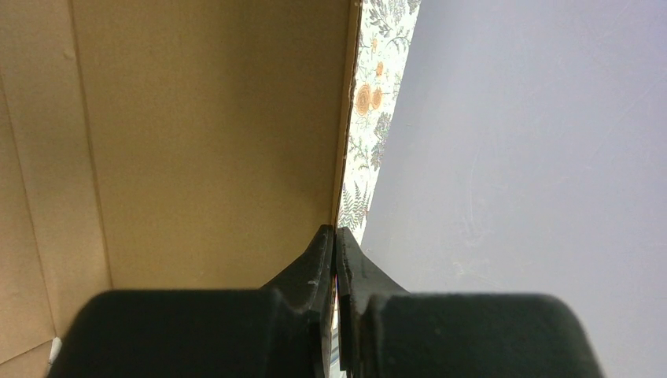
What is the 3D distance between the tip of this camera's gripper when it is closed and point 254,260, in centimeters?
5.0

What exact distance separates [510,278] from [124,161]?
1.721 feet

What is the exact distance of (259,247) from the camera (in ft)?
0.561

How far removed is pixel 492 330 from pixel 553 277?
0.555 m

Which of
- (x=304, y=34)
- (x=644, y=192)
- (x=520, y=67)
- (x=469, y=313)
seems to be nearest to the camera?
(x=469, y=313)

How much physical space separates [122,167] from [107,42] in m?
0.060

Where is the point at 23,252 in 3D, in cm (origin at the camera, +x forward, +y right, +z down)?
(16.2, -15.1, 2.9)

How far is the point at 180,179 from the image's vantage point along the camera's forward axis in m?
0.172

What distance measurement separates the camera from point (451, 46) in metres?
0.554

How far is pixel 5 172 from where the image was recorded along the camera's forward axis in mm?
153

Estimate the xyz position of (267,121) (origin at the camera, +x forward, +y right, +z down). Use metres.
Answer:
(0.154, -0.031, -0.032)

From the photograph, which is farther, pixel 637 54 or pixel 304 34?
pixel 637 54

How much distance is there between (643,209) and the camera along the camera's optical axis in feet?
1.442

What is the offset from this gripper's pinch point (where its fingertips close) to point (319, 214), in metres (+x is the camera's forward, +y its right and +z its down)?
(0.010, -0.007, -0.008)

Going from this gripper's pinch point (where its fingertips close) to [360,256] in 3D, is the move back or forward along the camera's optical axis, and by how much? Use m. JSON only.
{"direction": "back", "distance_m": 0.044}

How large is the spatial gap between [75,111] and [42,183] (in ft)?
0.128

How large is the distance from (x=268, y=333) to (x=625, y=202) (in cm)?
57.1

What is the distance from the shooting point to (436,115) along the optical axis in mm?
563

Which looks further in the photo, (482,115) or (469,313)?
(482,115)

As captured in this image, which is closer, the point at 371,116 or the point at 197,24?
the point at 197,24

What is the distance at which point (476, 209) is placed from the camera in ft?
1.756

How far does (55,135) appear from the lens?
0.165m

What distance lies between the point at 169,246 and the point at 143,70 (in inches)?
3.58

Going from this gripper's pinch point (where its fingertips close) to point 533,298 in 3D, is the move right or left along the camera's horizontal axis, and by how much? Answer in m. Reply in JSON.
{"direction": "right", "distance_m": 0.020}

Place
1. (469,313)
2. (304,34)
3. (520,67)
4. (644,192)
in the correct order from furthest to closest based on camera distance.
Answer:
(520,67)
(644,192)
(304,34)
(469,313)

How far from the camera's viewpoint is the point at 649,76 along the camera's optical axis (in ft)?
1.436

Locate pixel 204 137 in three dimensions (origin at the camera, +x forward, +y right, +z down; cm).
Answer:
(16.3, -6.4, -2.7)
